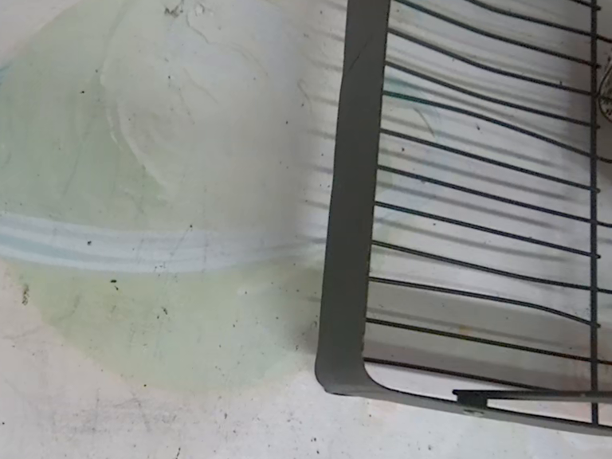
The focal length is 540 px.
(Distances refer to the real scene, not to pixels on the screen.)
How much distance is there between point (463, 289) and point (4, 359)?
0.226 metres

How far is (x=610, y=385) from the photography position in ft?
1.036

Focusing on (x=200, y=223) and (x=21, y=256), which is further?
(x=200, y=223)

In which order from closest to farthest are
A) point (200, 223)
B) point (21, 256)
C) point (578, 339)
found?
point (21, 256) < point (200, 223) < point (578, 339)

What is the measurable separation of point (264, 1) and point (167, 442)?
21.4 centimetres

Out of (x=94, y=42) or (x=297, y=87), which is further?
(x=297, y=87)

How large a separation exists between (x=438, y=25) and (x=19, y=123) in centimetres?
23.0

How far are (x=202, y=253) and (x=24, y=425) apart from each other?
103 millimetres

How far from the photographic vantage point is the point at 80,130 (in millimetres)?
245

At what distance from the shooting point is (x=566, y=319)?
314 mm

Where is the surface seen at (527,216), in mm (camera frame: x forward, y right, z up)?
(322, 125, 5)

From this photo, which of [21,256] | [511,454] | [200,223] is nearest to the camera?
[21,256]

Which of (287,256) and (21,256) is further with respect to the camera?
(287,256)

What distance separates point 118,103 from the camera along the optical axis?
254 mm

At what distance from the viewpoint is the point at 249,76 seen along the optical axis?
282 mm

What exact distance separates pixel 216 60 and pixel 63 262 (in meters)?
0.121

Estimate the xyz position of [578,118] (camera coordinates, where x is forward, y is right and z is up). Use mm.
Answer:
(346, 161, 60)

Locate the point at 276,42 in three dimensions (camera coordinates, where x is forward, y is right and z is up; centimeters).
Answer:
(29.3, -1.7, 9.0)

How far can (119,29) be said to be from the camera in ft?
0.864

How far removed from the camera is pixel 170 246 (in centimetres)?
24.6

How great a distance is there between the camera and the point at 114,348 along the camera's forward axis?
0.226 meters

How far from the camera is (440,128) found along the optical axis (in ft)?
1.031

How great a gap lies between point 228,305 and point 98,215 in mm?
70
